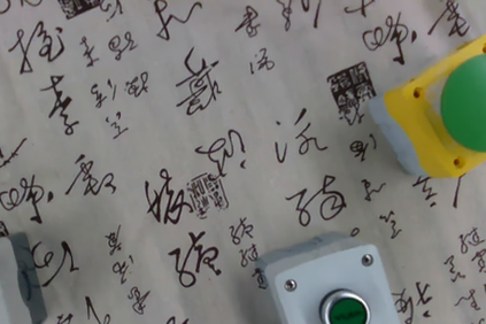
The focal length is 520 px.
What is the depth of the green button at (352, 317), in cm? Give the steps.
Real span ~ 2.3 cm
Opposite edges: (330, 312), (366, 320)
Span in pixels = sqrt((366 - 330)**2 + (320 - 312)**2) = 37 px
Depth = focal length * real span / span in pixels = 520 * 2.3 / 37 = 32.3 cm
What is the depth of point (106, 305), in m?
0.403
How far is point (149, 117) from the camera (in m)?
0.393
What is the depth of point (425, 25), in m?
0.392
